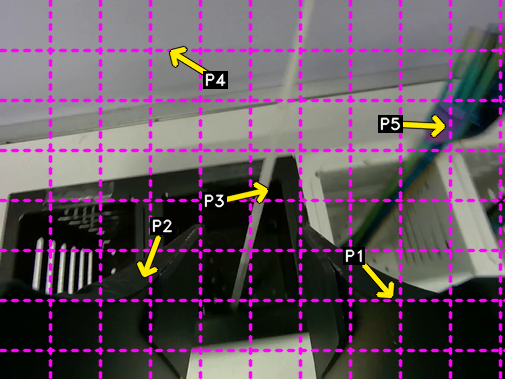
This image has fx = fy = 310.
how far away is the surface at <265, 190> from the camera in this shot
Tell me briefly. Estimated at 19.6 cm.
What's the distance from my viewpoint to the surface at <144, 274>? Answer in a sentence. The surface at <144, 274> sits about 8.7 cm away.
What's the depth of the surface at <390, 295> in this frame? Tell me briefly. 6.4 cm, roughly.
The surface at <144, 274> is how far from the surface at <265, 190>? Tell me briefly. Straight line: 11.8 cm.
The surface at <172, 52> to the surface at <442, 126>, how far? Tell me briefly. ~25.8 cm
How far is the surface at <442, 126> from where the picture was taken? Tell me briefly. Looks like 17.8 cm.
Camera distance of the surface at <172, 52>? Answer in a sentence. It's roughly 31.7 cm from the lens.
